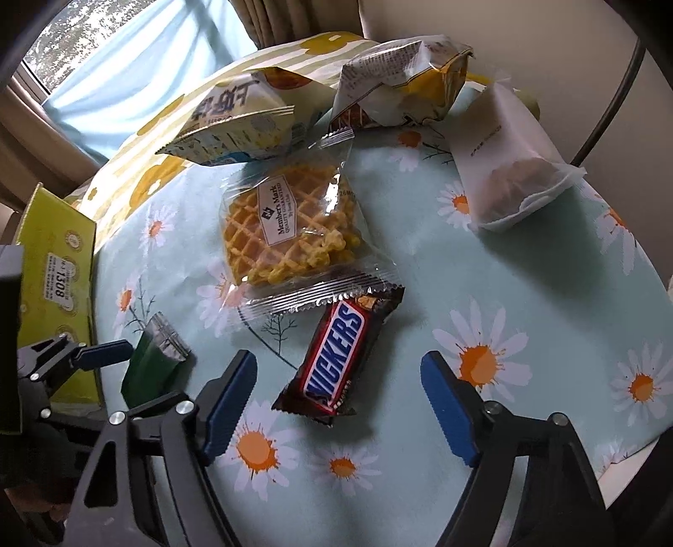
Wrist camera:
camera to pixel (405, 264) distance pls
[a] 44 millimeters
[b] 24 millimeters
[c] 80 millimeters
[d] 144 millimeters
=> d
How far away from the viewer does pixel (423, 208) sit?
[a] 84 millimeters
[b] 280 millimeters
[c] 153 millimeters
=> c
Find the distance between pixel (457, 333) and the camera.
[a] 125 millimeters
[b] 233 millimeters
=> a
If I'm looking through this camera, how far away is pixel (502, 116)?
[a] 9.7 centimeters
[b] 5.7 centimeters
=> a
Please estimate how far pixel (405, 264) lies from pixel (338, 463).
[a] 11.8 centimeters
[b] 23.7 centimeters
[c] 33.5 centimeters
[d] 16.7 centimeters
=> a
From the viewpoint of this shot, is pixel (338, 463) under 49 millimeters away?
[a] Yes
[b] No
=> b
